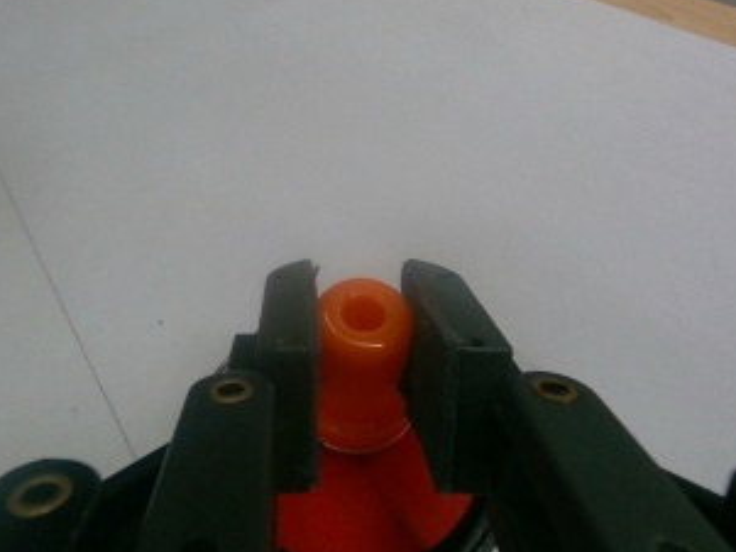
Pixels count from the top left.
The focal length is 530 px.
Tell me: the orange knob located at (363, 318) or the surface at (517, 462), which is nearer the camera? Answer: Should be the surface at (517, 462).
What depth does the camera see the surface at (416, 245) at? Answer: It's about 16.8 cm away.
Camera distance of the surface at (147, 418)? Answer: The surface at (147, 418) sits about 12.5 cm away.
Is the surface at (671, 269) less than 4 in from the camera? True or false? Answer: false
